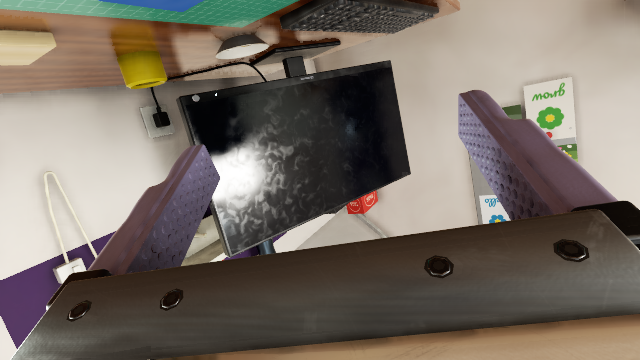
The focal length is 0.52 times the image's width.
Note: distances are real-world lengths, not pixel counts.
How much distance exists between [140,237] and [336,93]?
0.958 m

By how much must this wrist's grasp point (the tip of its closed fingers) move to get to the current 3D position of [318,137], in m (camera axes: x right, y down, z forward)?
(-0.008, -0.105, 0.836)

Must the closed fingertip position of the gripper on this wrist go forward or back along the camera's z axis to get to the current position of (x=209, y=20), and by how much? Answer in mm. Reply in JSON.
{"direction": "forward", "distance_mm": 357}

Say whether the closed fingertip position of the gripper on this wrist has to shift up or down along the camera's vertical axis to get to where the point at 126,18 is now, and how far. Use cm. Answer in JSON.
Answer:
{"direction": "up", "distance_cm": 18.4}

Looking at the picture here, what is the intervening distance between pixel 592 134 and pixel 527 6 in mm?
524

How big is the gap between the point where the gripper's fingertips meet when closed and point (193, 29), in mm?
496

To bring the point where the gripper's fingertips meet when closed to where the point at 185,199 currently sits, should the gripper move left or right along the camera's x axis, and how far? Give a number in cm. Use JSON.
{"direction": "left", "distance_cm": 5.5}

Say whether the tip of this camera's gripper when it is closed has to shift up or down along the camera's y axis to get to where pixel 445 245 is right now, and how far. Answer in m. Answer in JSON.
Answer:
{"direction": "down", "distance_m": 0.030}

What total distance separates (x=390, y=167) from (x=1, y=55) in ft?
3.239

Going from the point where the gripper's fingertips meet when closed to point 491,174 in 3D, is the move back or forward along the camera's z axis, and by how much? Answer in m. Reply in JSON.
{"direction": "back", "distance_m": 0.039}

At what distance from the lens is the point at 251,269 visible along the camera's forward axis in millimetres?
67

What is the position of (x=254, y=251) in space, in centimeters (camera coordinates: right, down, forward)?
(-23.7, 25.9, 122.9)

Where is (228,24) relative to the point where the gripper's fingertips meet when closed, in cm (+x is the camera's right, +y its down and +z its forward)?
(-15.2, -23.4, 39.9)

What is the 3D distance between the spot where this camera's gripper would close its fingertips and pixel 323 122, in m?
0.857

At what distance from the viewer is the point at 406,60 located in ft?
4.871

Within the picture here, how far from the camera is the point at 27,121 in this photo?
0.702 meters

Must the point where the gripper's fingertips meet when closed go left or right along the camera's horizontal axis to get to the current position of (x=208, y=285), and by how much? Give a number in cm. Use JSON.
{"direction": "left", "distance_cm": 2.6}

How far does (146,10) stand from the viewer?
415 millimetres

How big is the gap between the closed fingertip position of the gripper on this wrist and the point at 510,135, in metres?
0.072

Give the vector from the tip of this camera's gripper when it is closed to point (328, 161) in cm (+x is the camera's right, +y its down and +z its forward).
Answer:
(2.2, -3.7, 86.0)
